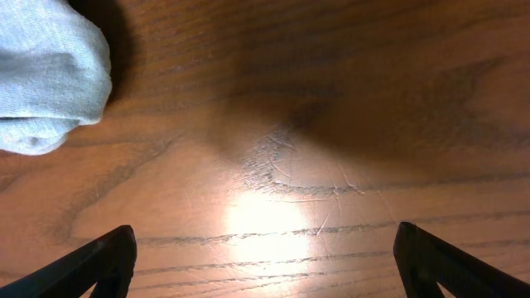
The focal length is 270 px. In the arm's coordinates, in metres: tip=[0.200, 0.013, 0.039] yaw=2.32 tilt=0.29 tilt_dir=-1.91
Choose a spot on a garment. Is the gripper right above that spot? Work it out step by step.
Garment: at (54, 46)
Where the gripper would land: (275, 195)
Gap right in the picture ≈ -0.105 m
Gap up in the picture ≈ 0.075 m
Picture right, in the arm's axes = (cos(yaw), sin(yaw)) = (cos(2.32), sin(2.32)) = (-0.681, 0.732)
Picture up, in the arm's axes = (-sin(yaw), cos(yaw)) = (-0.732, -0.681)
Move = gap right × picture right + gap up × picture up = -0.105 × (-0.681, 0.732) + 0.075 × (-0.732, -0.681) = (0.017, -0.128) m
New position = tip + move = (0.200, 0.013) + (0.017, -0.128) = (0.217, -0.115) m
Length of the move = √(0.017² + (-0.128)²) = 0.129 m
Lined up (within 0.02 m)? 0.129 ≥ 0.02, so no
